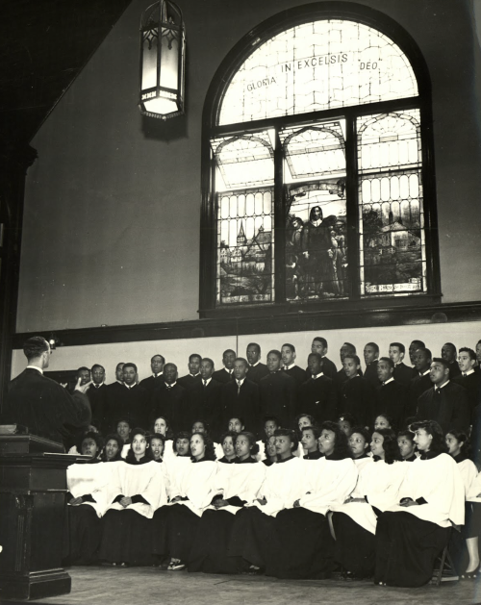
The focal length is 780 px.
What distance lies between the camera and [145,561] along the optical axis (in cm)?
741

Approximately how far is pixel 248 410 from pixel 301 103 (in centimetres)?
463

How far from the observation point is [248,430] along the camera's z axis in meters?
9.68

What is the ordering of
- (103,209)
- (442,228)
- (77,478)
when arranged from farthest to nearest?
(103,209) → (442,228) → (77,478)

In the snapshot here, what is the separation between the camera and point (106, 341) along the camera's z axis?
1149cm

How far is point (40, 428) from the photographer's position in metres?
5.16

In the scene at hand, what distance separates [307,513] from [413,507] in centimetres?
96

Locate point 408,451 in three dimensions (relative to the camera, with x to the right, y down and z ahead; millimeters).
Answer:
(1413, 1255, 6562)

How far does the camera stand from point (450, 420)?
26.2 ft

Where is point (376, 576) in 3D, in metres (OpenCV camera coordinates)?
(1.08, 2.17, 6.17)

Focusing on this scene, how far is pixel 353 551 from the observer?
6488mm

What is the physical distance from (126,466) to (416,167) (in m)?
5.57

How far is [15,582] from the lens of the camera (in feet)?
15.7

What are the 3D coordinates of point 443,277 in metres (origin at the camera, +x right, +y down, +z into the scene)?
(2.62, -0.32, 10.05)

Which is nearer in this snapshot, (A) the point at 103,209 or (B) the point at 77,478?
(B) the point at 77,478

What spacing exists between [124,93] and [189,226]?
97.3 inches

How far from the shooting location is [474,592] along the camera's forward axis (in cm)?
559

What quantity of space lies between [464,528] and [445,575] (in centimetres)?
42

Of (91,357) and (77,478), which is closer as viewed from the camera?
(77,478)

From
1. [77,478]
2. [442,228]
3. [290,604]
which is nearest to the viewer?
[290,604]

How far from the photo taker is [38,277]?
12.3m

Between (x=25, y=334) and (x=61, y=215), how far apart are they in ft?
6.37
